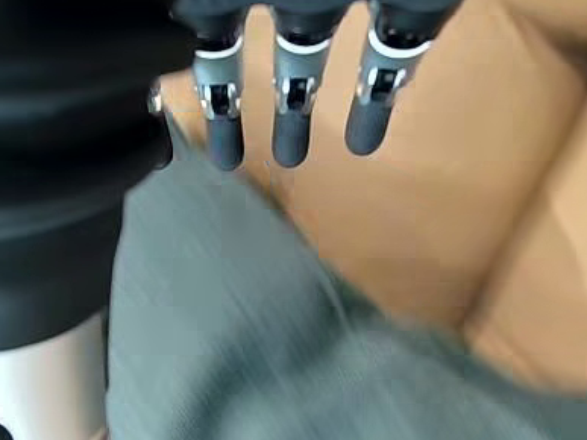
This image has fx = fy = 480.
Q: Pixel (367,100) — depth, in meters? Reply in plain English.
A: Along the camera's viewing axis, pixel (367,100) is 0.157 m out.
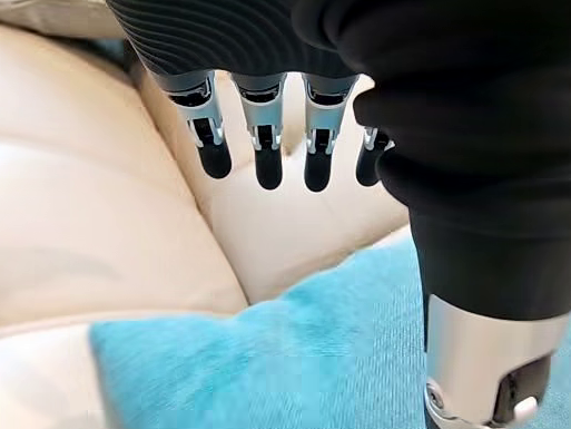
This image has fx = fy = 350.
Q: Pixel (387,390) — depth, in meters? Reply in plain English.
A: Along the camera's viewing axis, pixel (387,390) is 0.177 m out.
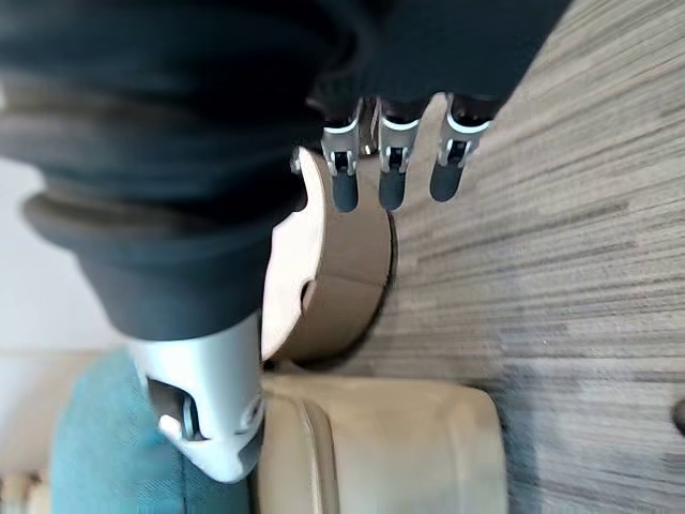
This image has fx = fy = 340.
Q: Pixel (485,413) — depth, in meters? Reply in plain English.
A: Along the camera's viewing axis, pixel (485,413) is 0.549 m out.
